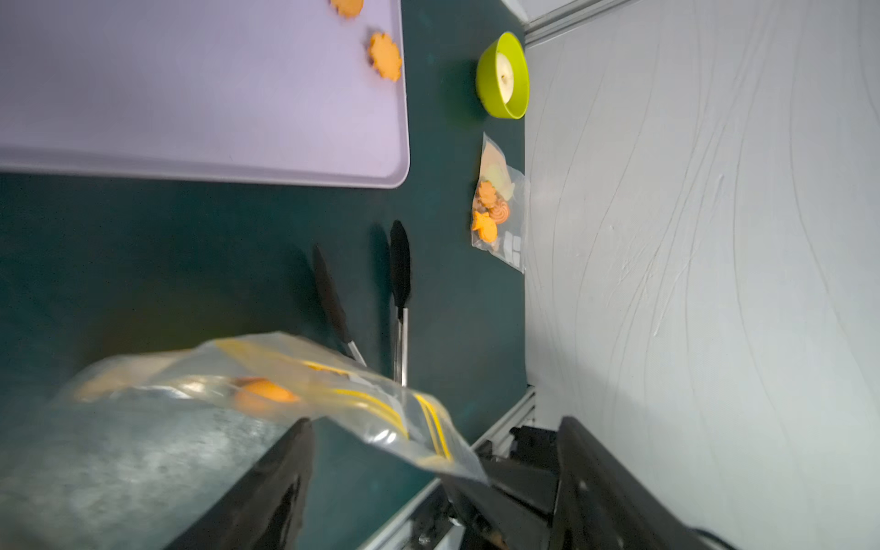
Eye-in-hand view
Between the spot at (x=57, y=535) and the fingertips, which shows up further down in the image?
The spot at (x=57, y=535)

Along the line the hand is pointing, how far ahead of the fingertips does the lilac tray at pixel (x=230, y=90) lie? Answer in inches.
Roughly 7.8 inches

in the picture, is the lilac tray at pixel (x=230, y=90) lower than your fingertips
No

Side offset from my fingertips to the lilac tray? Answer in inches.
6.0 inches left

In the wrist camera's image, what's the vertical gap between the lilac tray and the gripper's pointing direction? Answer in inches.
3.7 inches up

